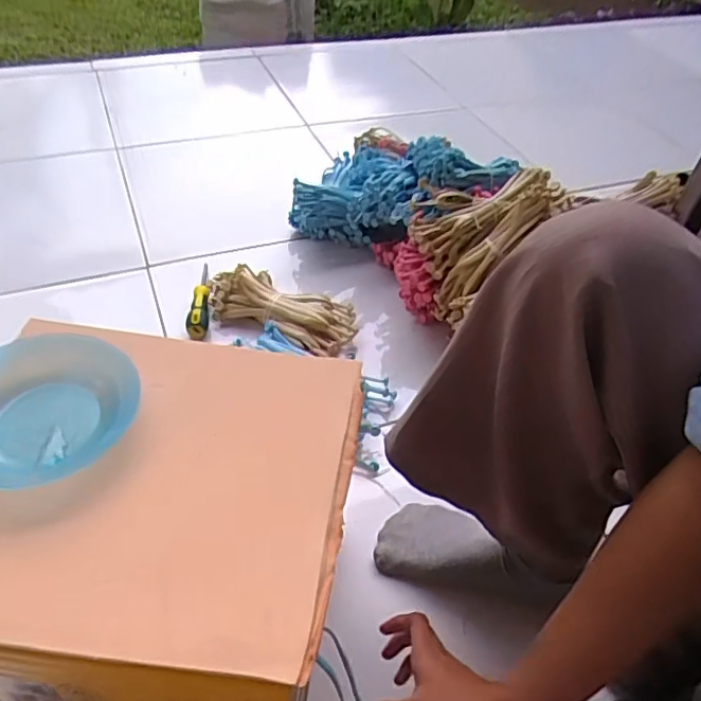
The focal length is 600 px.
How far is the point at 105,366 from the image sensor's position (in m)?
0.437

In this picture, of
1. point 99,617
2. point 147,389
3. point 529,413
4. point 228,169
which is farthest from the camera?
point 228,169

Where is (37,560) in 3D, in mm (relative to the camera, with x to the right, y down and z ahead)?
(-187, 125, 358)

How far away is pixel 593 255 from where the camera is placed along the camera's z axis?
13.30 inches

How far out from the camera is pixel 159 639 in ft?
1.082

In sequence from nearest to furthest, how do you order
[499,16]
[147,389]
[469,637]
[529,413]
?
[529,413], [147,389], [469,637], [499,16]

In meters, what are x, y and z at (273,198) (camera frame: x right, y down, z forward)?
(-0.179, -0.354, 1.401)

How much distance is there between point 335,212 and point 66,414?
0.565 meters

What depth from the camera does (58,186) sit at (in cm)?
122.1

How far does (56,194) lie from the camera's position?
1252mm

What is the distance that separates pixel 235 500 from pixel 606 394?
0.245m

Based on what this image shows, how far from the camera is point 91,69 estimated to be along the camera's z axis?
1.325 metres

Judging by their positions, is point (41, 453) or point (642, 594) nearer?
point (642, 594)

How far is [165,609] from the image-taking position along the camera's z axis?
1.126 feet

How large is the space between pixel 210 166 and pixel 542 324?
103.2 cm

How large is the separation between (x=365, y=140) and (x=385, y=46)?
2.067 ft

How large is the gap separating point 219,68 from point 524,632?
1339mm

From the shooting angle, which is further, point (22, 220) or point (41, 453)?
point (22, 220)

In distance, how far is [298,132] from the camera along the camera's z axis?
3.961 feet

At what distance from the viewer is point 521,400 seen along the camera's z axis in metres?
0.396

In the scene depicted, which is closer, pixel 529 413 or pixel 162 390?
pixel 529 413

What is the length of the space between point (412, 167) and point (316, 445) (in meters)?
0.587

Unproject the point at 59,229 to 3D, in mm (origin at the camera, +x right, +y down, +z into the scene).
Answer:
(-659, -275, 1361)
